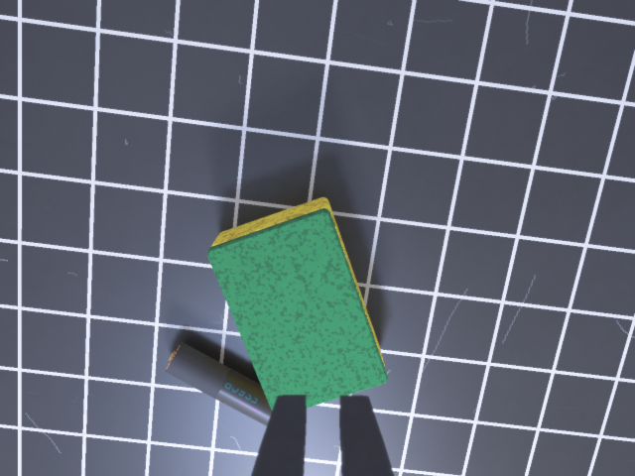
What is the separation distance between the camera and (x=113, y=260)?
0.308 m

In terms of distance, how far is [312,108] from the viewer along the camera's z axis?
289 millimetres

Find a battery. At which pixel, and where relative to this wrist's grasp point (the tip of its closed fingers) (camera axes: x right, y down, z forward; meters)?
(219, 382), offset (-0.054, 0.045, 0.196)

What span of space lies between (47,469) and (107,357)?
0.085 metres

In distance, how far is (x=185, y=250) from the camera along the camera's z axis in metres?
0.307

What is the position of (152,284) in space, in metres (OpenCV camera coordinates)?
(-0.091, 0.025, 0.312)

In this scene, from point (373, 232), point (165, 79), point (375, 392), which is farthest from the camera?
point (375, 392)

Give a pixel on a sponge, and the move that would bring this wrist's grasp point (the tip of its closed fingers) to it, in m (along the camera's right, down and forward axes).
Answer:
(299, 304), offset (-0.010, -0.001, 0.165)

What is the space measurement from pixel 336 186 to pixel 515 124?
9.7 cm

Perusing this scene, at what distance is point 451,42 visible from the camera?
281 mm

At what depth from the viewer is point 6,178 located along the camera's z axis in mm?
297

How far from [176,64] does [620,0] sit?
221mm

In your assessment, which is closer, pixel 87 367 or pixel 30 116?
pixel 30 116

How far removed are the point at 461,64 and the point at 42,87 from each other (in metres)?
0.211

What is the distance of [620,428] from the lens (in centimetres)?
33.6

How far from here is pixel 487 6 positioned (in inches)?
10.92

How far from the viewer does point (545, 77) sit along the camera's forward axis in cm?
28.6

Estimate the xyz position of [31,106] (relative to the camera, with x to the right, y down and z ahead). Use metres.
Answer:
(-0.145, -0.067, 0.288)

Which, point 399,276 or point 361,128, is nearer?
point 361,128
